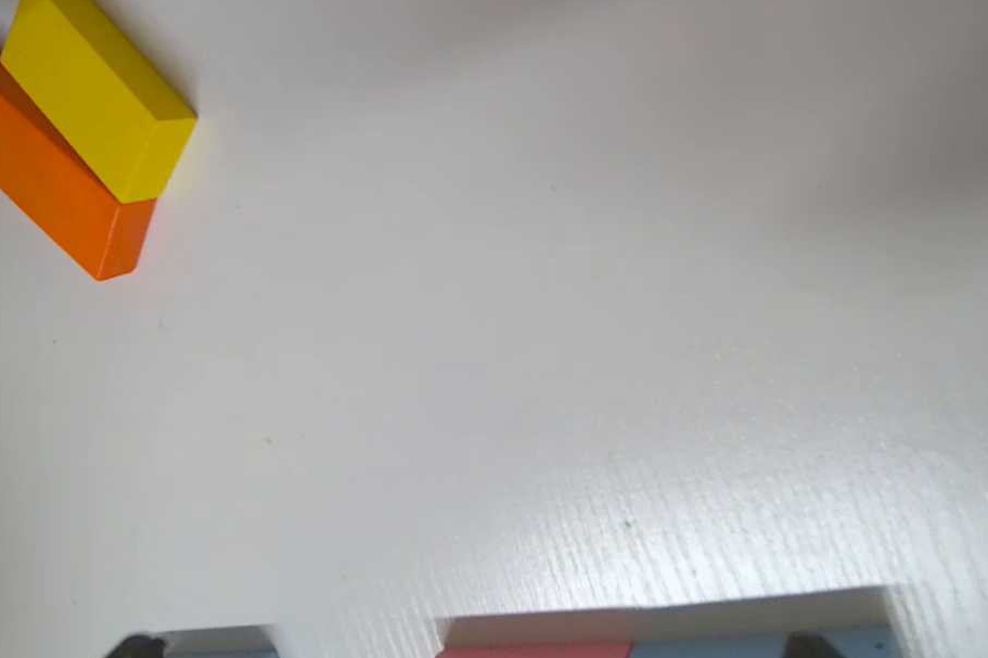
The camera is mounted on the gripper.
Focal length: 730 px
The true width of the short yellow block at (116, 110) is 1.3in.
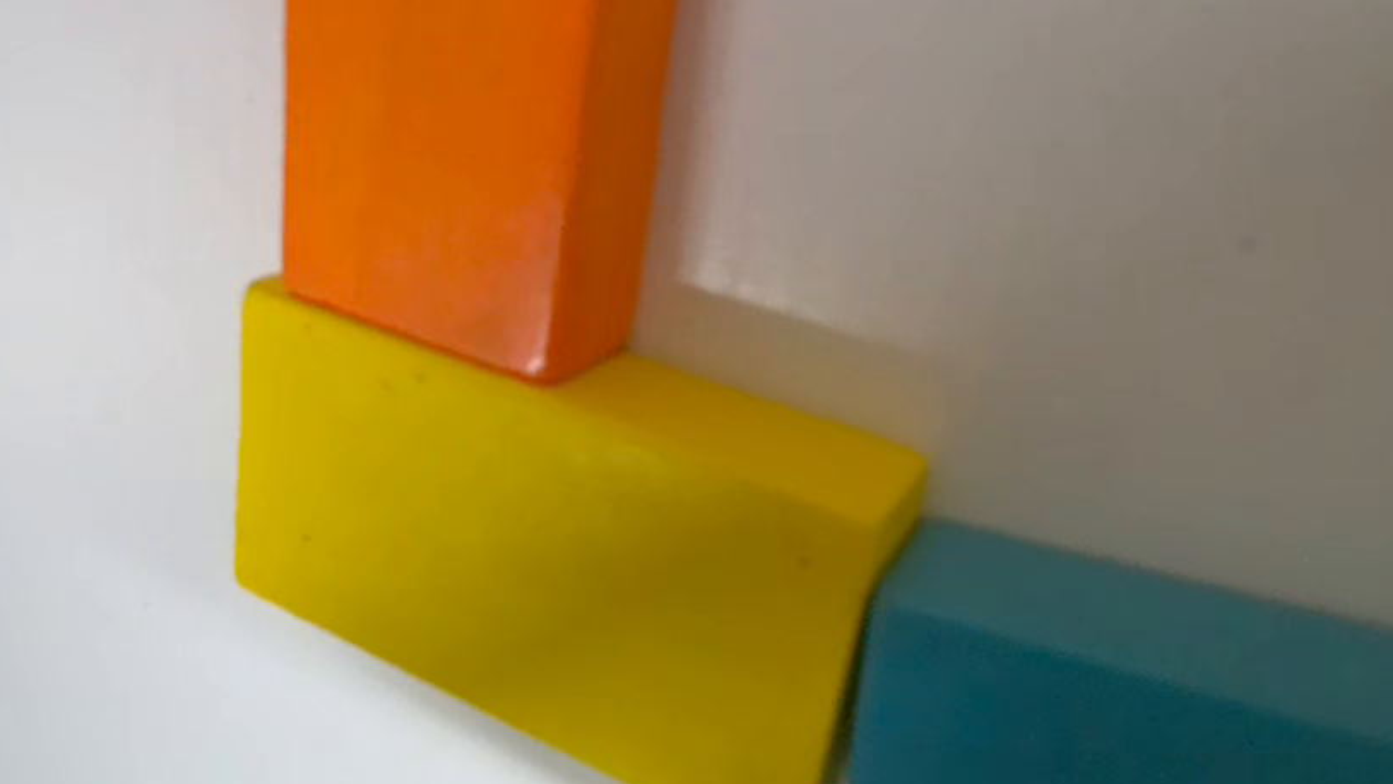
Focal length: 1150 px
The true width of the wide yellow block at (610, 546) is 1.2in.
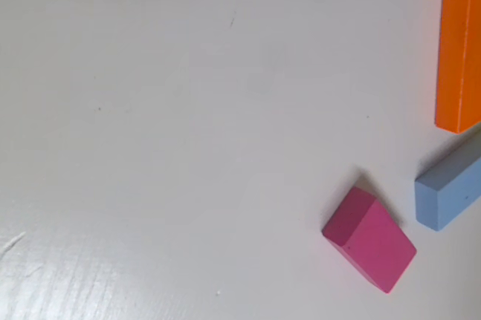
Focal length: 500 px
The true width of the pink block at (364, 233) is 1.2in.
